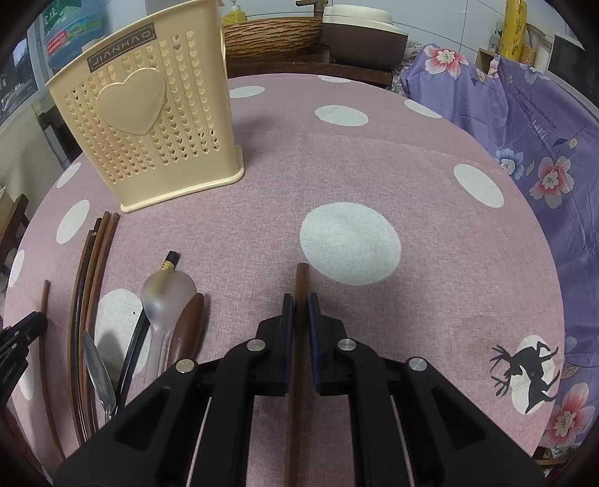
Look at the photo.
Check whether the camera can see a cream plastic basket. Yes.
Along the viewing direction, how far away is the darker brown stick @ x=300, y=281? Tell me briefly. Somewhere near 135 mm.
